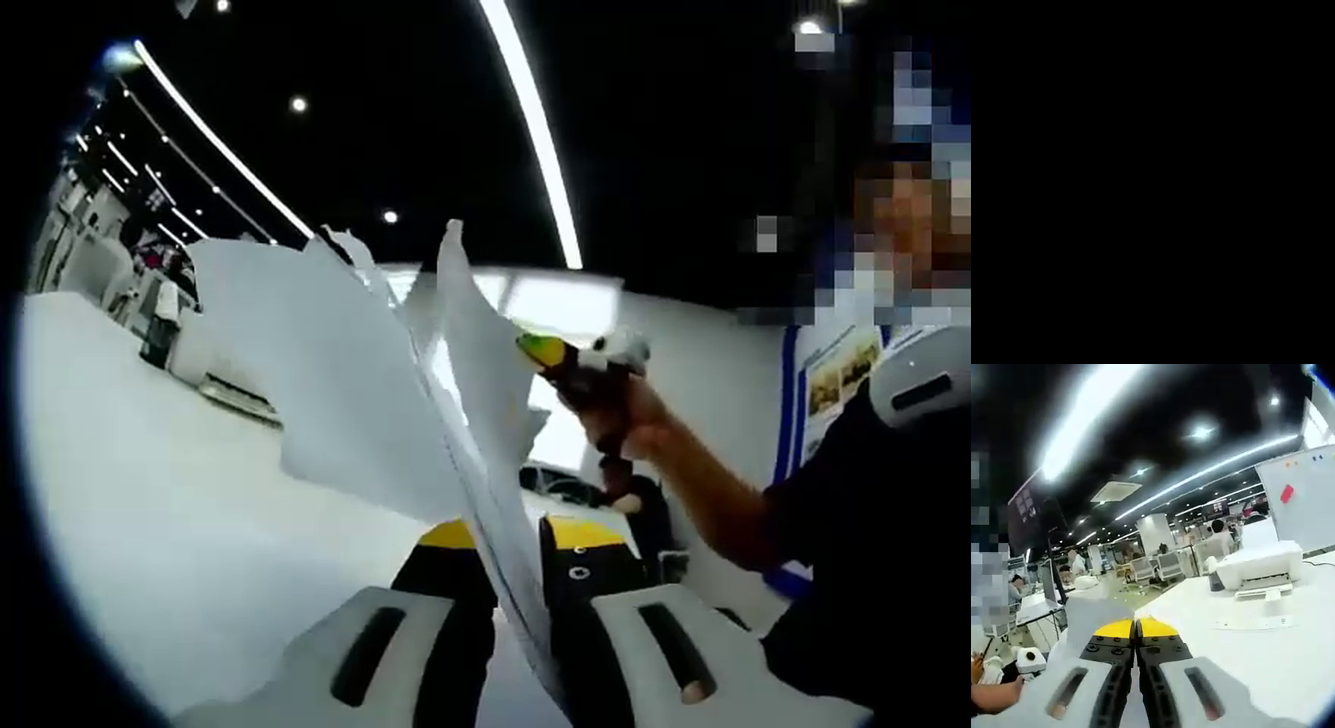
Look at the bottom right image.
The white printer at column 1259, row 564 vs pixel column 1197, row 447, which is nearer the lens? The white printer at column 1259, row 564.
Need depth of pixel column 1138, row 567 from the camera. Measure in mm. 3857mm.
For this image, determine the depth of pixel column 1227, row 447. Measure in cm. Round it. 291cm.
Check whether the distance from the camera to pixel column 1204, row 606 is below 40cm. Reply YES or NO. NO.
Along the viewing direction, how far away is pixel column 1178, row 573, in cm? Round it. 324cm.
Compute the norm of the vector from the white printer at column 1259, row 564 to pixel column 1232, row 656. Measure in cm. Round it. 43cm.
